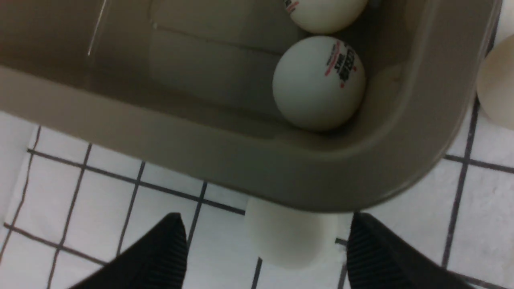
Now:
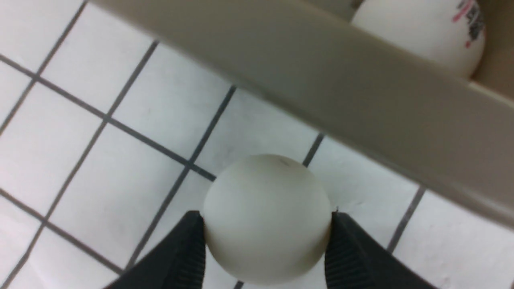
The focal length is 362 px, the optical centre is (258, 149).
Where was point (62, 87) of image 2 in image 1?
[106, 171]
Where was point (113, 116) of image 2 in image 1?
[143, 182]
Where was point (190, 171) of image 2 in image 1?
[202, 204]
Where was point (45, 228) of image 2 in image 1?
hidden
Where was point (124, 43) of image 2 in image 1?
hidden
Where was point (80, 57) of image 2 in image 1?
hidden
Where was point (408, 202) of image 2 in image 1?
hidden
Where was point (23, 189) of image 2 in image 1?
[98, 248]
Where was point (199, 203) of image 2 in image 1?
[215, 227]
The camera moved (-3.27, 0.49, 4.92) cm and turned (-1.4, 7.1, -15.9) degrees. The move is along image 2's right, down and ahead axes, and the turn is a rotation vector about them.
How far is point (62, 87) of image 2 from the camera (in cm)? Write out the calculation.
Match in image 1: (106, 171)
Lens distortion: small
Without the rotation = (106, 171) rotated by (1.4, -7.1, 15.9) degrees = (52, 112)
Parallax in y = 112 - 87 = 25 px
Pixels from centre = 112 - 149 = -37 px
Depth = (focal length * move down - pixels from centre * move ahead) / parallax = (362 * 0.49 - (-37) * 4.92) / 25 = (177.38 - (-182.04)) / 25 = 359.42 / 25 = 14.4 cm
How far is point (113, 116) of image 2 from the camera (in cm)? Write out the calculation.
Match in image 1: (143, 182)
Lens distortion: small
Without the rotation = (143, 182) rotated by (1.4, -7.1, 15.9) degrees = (88, 134)
Parallax in x = 88 - 113 = -25 px
Pixels from centre = 88 - 258 = -170 px
Depth = (focal length * move right - pixels from centre * move ahead) / parallax = (362 * (-3.27) - (-170) * 4.92) / (-25) = (-1183.74 - (-836.4)) / (-25) = -347.34 / (-25) = 13.9 cm
